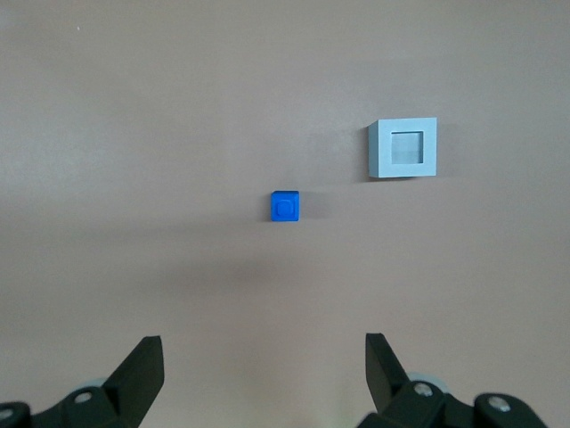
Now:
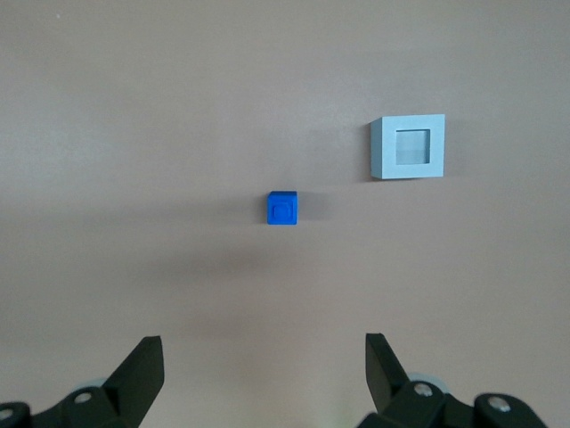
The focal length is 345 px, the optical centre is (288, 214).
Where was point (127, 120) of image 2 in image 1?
[140, 124]
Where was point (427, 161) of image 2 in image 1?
[420, 161]
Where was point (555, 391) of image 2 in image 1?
[548, 384]
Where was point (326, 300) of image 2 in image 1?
[327, 294]
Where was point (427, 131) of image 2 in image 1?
[421, 133]
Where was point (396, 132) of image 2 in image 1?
[392, 134]
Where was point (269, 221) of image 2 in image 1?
[273, 218]
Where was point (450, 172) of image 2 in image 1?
[442, 172]
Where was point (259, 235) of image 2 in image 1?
[263, 233]
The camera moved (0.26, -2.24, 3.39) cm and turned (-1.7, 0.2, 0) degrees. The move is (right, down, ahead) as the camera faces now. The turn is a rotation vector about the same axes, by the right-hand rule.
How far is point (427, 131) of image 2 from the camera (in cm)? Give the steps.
Same point in image 1: (421, 133)
Lens distortion: small
With the camera's turn undone = (421, 133) rotated by (1.7, -0.2, 0) degrees = (421, 122)
Shift in y = 122 - 131 = -9 px, too small to triangulate
Depth by eye: about 49.4 cm
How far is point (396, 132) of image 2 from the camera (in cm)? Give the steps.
Same point in image 1: (392, 134)
Lens distortion: small
With the camera's turn undone = (392, 134) rotated by (1.7, -0.2, 0) degrees = (391, 123)
Shift in y = 123 - 132 = -9 px, too small to triangulate
Depth by eye: about 49.8 cm
